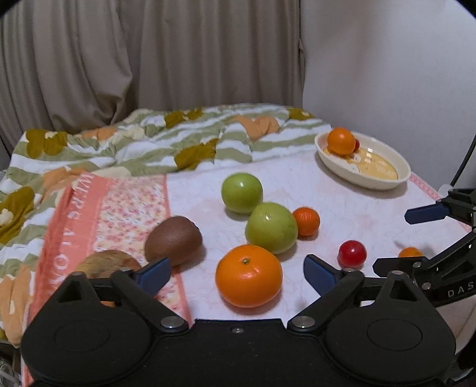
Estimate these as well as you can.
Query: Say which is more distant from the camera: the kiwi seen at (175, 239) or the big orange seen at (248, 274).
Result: The kiwi sits farther back.
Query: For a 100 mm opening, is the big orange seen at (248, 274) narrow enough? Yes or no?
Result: yes
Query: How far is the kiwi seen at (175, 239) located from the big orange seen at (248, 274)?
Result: Best guess: 8.3 cm.
